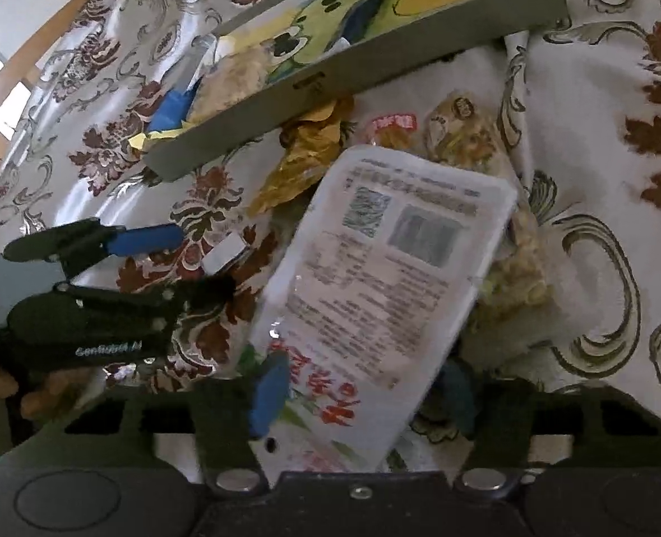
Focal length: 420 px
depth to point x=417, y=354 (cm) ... 14.6
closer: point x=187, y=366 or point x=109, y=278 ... point x=187, y=366
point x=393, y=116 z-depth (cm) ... 20.8
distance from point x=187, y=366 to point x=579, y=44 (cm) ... 31.3
